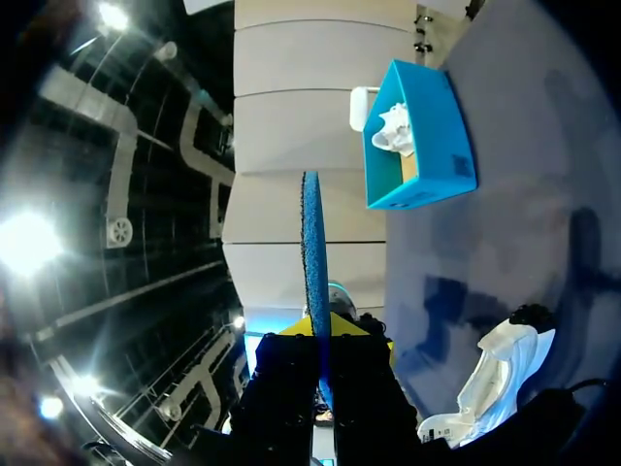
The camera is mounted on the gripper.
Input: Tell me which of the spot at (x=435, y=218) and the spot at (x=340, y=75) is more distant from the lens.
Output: spot at (x=340, y=75)
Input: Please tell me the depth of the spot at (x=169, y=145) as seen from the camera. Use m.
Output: 2.89
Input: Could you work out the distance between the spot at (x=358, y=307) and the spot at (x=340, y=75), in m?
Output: 2.27
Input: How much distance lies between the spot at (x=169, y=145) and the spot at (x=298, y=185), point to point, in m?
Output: 3.37
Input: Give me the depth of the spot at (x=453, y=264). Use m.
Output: 0.40
